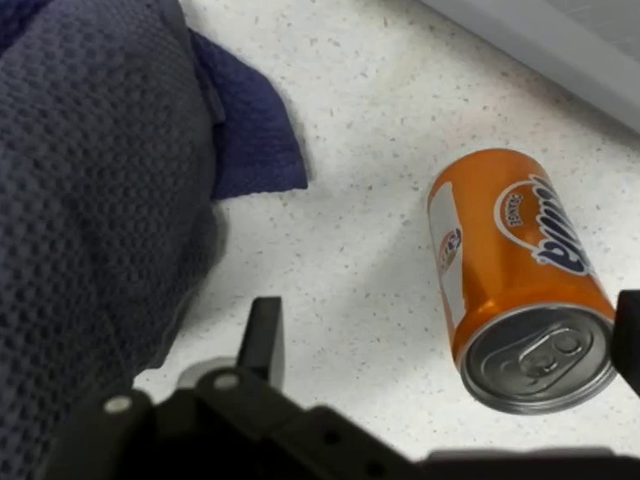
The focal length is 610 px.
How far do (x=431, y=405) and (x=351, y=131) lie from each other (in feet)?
0.630

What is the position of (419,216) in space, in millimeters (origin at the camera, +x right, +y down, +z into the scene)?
(48, -11, 295)

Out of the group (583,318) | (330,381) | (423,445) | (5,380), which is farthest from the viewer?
(423,445)

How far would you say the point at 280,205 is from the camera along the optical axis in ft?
0.966

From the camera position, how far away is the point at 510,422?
0.382 m

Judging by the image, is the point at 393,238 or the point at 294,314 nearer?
the point at 393,238

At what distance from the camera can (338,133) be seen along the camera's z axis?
27.1 cm

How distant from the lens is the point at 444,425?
0.387 metres

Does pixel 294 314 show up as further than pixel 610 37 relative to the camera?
Yes

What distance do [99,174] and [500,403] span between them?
0.156 m

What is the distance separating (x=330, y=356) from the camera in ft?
1.162

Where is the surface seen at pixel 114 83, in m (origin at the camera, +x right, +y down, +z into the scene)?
(-0.068, -0.052, 0.205)

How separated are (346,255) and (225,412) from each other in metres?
0.210

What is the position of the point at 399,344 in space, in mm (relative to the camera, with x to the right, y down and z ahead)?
(45, 59, 346)

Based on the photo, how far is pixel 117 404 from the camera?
106mm

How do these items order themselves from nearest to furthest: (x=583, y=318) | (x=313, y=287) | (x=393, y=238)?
(x=583, y=318)
(x=393, y=238)
(x=313, y=287)

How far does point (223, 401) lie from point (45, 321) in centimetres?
9.4

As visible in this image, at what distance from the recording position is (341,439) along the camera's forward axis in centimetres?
8.9

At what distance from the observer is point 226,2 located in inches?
9.47

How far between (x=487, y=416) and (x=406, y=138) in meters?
0.201

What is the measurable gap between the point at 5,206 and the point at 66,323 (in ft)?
0.127

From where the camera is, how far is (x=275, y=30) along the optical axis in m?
0.246

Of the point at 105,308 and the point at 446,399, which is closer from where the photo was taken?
the point at 105,308
